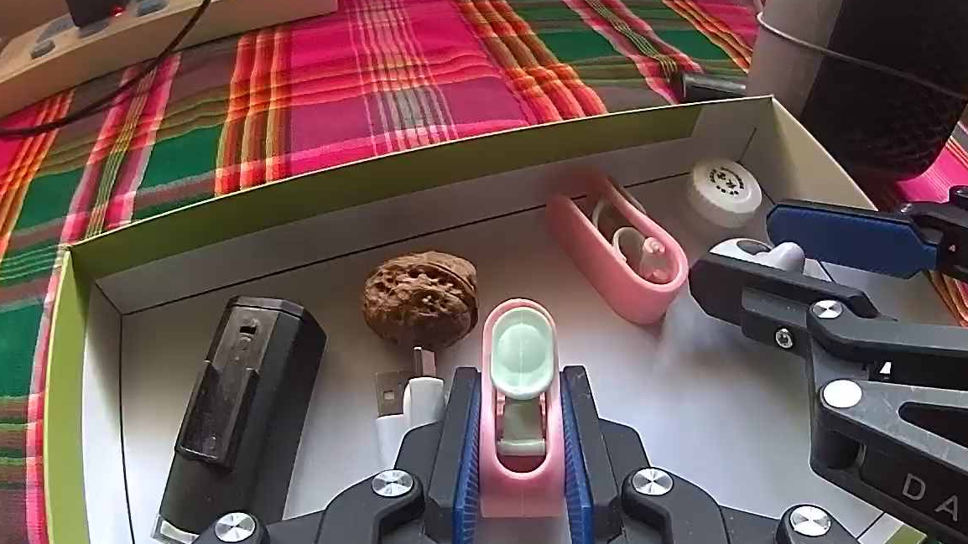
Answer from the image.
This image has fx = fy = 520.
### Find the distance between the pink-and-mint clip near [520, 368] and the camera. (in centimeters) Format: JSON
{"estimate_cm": 11.1}

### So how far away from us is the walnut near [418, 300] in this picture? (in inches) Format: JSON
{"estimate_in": 4.7}

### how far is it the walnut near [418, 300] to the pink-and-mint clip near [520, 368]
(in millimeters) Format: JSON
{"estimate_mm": 29}

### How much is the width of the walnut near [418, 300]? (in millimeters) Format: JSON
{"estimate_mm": 28}

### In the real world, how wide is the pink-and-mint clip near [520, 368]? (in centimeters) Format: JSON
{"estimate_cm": 1.7}

